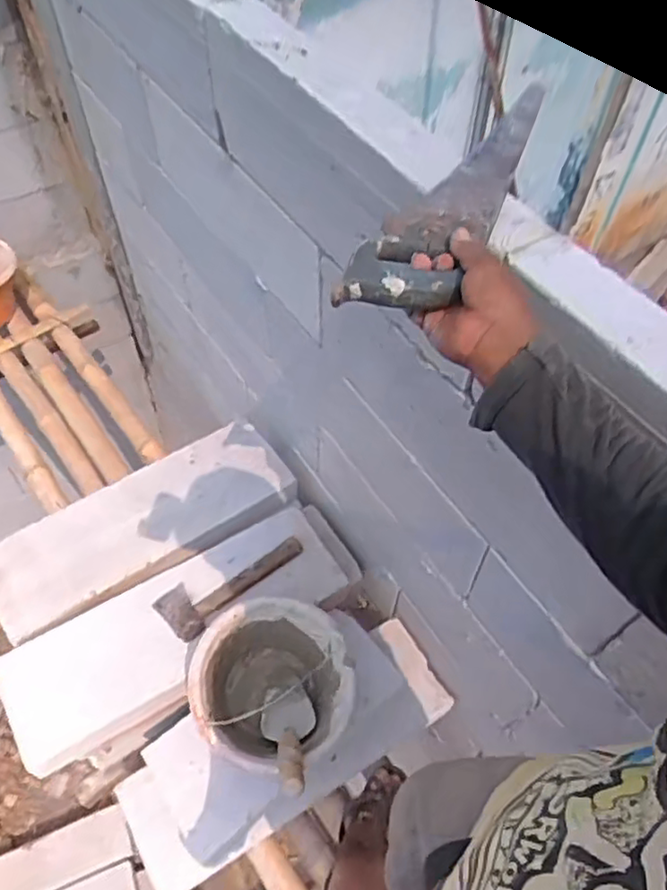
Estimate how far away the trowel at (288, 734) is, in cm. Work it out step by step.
Endpoints: (304, 688), (285, 790)
Physical span ≈ 15.7 cm
Span in pixels = √((304 - 285)² + (790 - 688)²) = 104 px
Focal length ≈ 670 px
Distance = focal length × physical span / span in pixels = 670 × 15.7 / 104 = 101.1 cm
